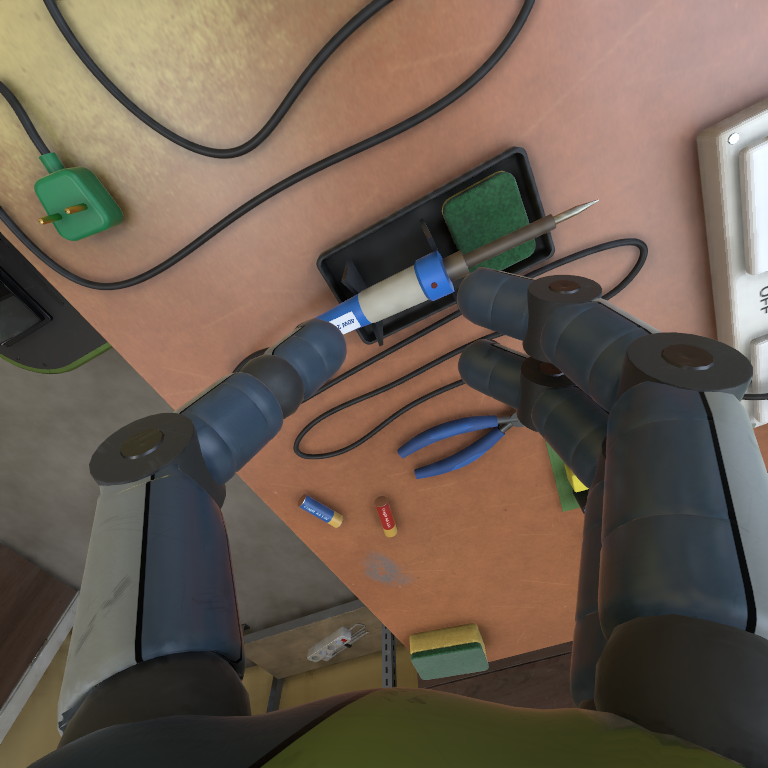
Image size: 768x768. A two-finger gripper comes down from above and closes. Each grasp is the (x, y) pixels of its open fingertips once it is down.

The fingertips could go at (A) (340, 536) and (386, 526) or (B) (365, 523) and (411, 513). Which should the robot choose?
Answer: B

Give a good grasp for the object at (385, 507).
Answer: [[370, 516], [403, 510]]

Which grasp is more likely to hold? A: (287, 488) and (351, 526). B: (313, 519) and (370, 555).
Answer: A

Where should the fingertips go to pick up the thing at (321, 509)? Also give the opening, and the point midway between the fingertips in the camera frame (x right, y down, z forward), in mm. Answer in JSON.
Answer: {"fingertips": [[287, 487], [353, 525]], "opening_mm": 86, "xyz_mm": [-64, 128, 428]}

